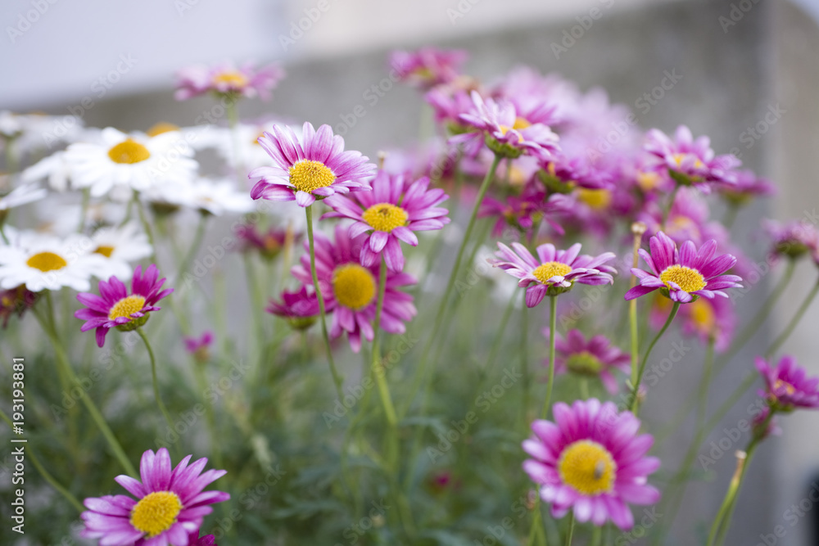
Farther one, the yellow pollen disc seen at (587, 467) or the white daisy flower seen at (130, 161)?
white daisy flower
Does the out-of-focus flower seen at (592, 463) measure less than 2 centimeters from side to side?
no
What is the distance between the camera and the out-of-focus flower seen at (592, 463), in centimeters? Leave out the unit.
20.5
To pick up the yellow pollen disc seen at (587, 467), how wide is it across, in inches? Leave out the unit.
0.7
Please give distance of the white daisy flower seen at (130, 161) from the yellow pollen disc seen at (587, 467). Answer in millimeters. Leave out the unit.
224
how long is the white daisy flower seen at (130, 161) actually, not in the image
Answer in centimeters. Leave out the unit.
5.2
